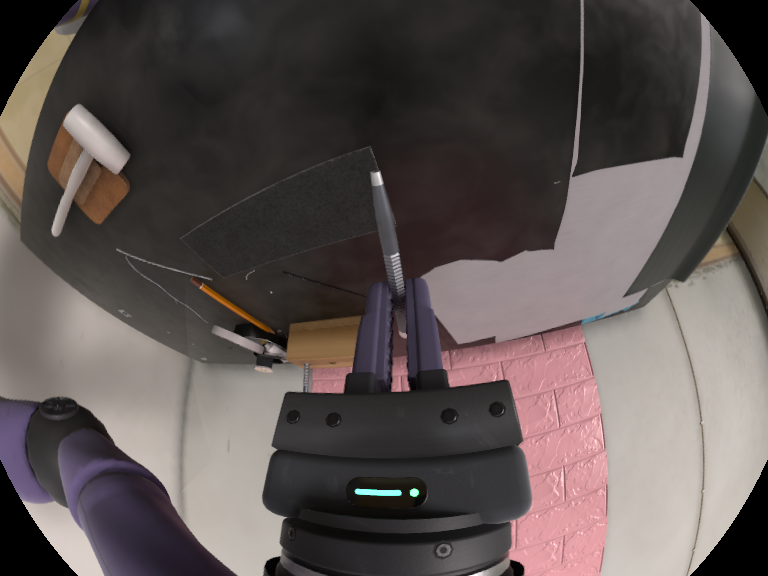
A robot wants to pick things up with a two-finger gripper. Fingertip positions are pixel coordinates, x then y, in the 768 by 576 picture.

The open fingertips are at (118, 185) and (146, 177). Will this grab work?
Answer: No

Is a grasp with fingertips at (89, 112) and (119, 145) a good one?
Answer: No

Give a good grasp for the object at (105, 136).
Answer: [[82, 90], [132, 170]]

